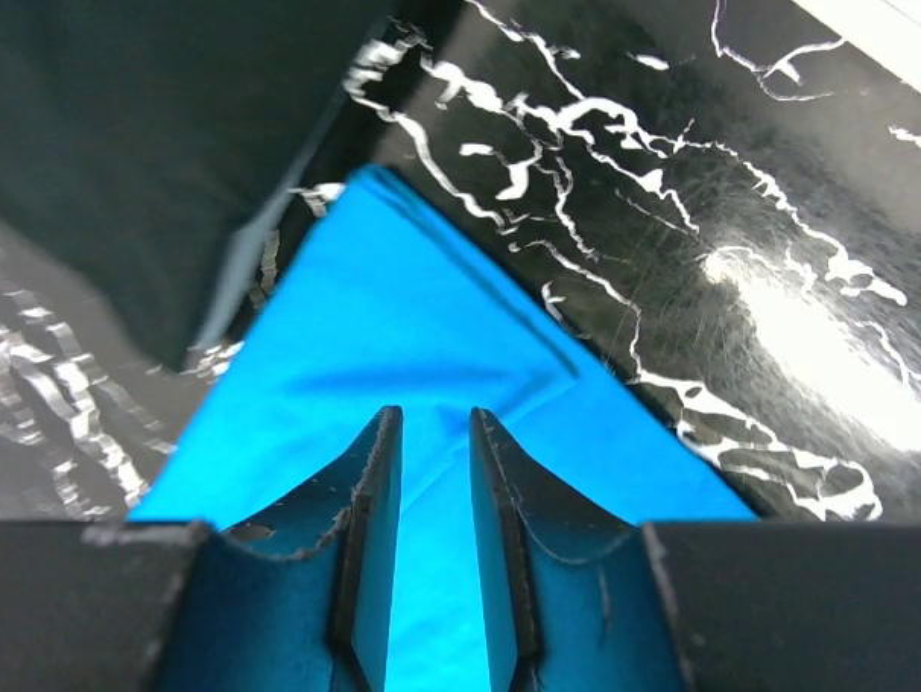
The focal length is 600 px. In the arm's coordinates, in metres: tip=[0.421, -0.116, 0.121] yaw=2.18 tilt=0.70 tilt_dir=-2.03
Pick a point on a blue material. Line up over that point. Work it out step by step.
Blue material: pixel (389, 312)
Where the gripper would land: (532, 329)
Offset right in the image ~ -0.064 m
Offset up in the image ~ 0.002 m
Image right, in the arm's axes = (cos(yaw), sin(yaw)) = (cos(2.18), sin(2.18)) = (-0.572, 0.820)
Image up, in the arm's axes = (-sin(yaw), cos(yaw)) = (-0.820, -0.572)
Move = offset right * image right + offset up * image up = -0.064 * (-0.572, 0.820) + 0.002 * (-0.820, -0.572) = (0.035, -0.054) m
Target = tip + move = (0.421, -0.116) + (0.035, -0.054) = (0.456, -0.170) m
Length of the move = sqrt(0.035**2 + (-0.054)**2) = 0.064 m
Lined up already (within 0.02 m)? 0.064 >= 0.02, so no
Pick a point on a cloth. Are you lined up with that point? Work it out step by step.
Cloth: pixel (132, 111)
Where the gripper would land: (532, 329)
Offset right in the image ~ -0.137 m
Offset up in the image ~ 0.085 m
Image right, in the arm's axes = (cos(yaw), sin(yaw)) = (cos(2.18), sin(2.18)) = (-0.572, 0.820)
Image up, in the arm's axes = (-sin(yaw), cos(yaw)) = (-0.820, -0.572)
Move = offset right * image right + offset up * image up = -0.137 * (-0.572, 0.820) + 0.085 * (-0.820, -0.572) = (0.009, -0.161) m
Target = tip + move = (0.421, -0.116) + (0.009, -0.161) = (0.430, -0.277) m
Length of the move = sqrt(0.009**2 + (-0.161)**2) = 0.161 m
Lined up (within 0.02 m)? 0.161 >= 0.02, so no
